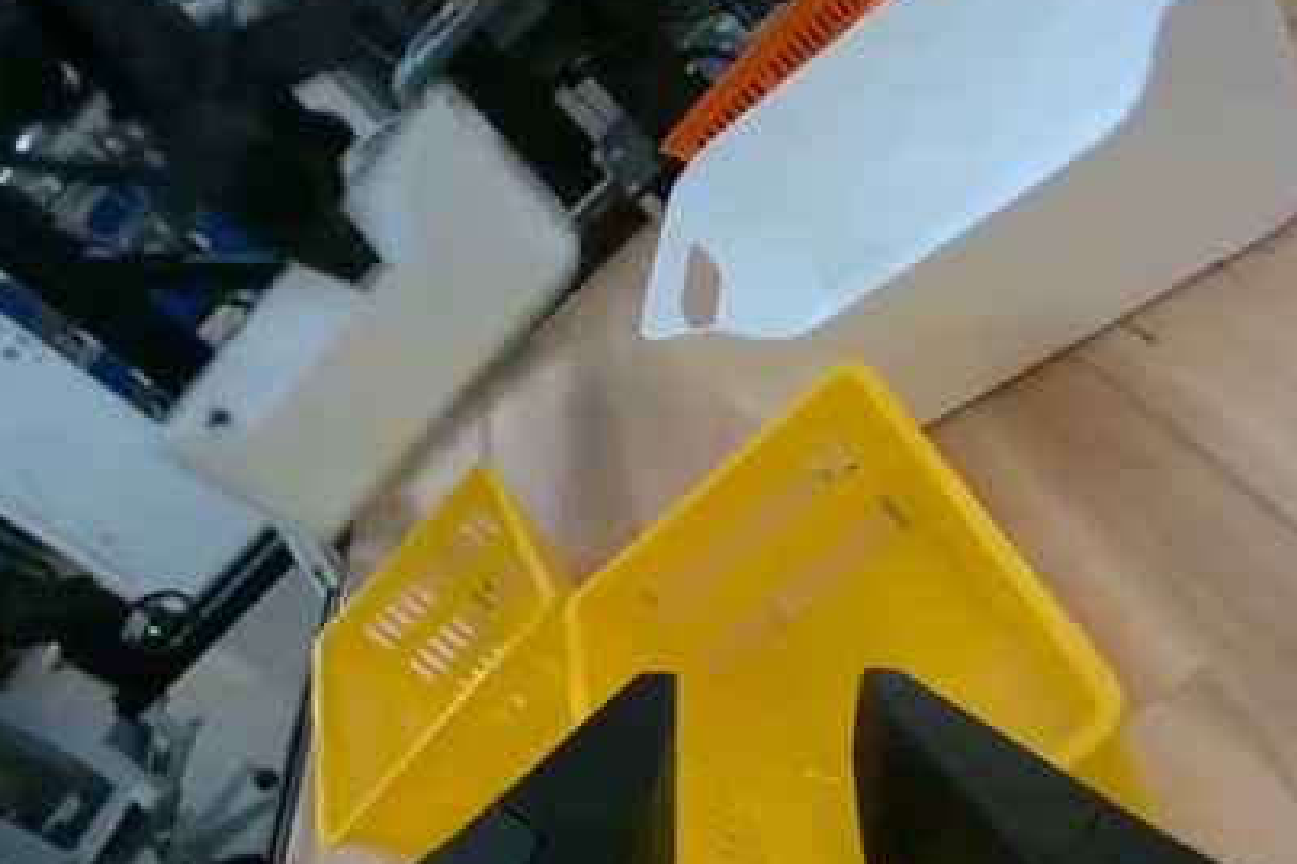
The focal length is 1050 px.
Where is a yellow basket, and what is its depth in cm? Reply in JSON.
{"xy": [441, 650], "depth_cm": 44.6}
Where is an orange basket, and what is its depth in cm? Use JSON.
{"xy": [820, 8], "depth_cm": 55.8}
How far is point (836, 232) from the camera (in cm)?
41.9
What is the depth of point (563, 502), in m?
0.486
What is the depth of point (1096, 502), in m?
0.270
